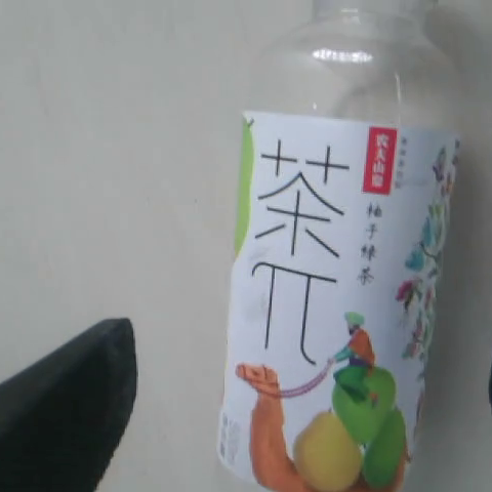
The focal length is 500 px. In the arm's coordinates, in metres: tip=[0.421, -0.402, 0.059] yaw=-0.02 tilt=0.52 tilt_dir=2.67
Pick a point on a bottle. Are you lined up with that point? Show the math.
Bottle: at (337, 309)
Spot straight below the gripper: (349, 335)
Error right in the picture ≈ -0.003 m
Error up in the picture ≈ 0.007 m
Picture right, in the arm's axes = (cos(yaw), sin(yaw)) = (cos(-0.02), sin(-0.02)) = (1.000, -0.020)
Picture up, in the arm's axes = (-sin(yaw), cos(yaw)) = (0.020, 1.000)
Move = error right · picture right + error up · picture up = -0.003 · (1.000, -0.020) + 0.007 · (0.020, 1.000) = (-0.003, 0.007) m
Target = tip + move = (0.421, -0.402) + (-0.003, 0.007) = (0.418, -0.395) m
Distance to move = √((-0.003)² + 0.007²) = 0.008 m
Lined up (within 0.02 m)? 0.008 < 0.02, so yes
